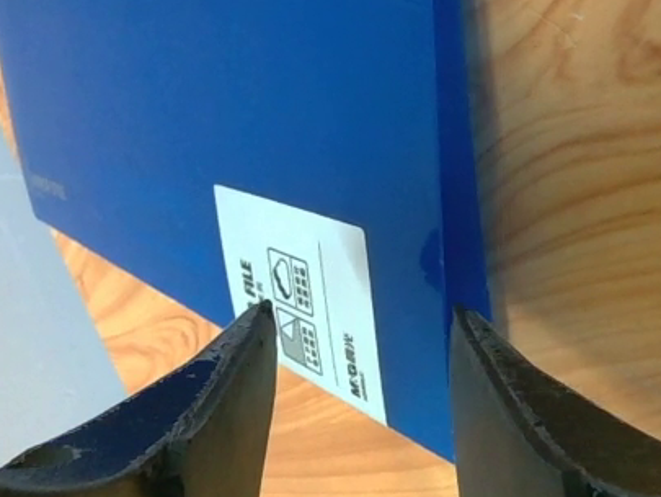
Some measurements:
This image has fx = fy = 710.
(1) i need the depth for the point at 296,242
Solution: The range from the camera to the point at 296,242 is 0.201 meters.
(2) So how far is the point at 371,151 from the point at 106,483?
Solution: In the real scene, the point at 371,151 and the point at 106,483 are separated by 0.122 meters, point to point.
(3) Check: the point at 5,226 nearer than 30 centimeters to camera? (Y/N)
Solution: N
